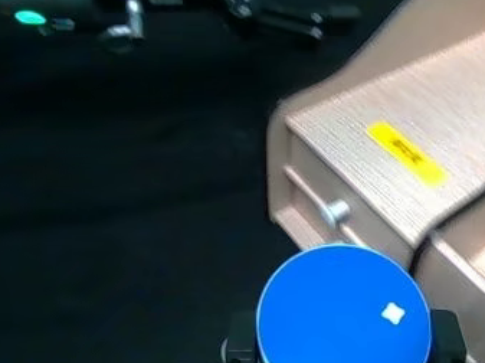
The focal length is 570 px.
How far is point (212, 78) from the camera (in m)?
0.469
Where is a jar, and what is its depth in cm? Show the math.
Position in the image: (343, 340)
Edges: (256, 346), (429, 348)
Apparent size = √((429 − 256)² + (348 − 346)²) = 173 px
True size ≈ 4.7 cm
Depth = focal length × true size / apparent size = 570 × 4.7 / 173 = 15.5 cm
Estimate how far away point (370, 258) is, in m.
0.168
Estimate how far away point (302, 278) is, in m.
0.164
